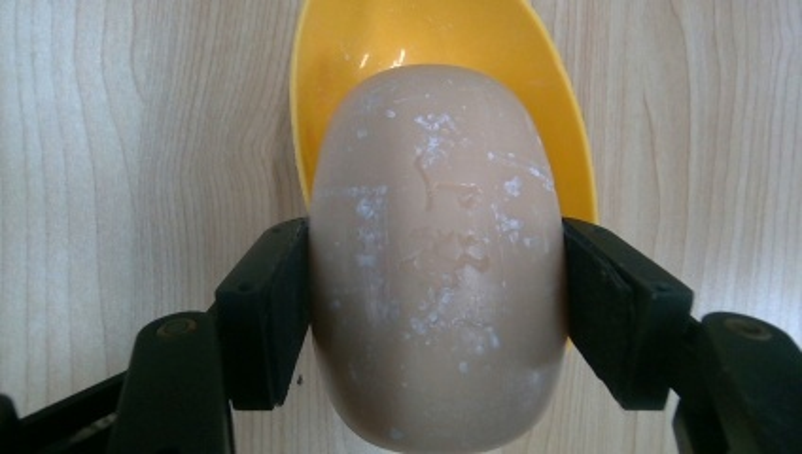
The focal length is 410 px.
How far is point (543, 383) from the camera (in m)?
0.080
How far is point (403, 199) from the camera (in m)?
0.077
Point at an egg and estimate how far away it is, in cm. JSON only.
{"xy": [435, 226], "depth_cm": 7.5}
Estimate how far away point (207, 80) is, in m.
0.152
